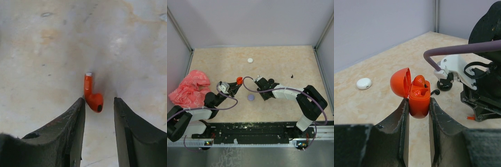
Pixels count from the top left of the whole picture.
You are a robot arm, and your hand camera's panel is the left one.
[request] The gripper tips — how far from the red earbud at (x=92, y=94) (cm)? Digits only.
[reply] 0.8
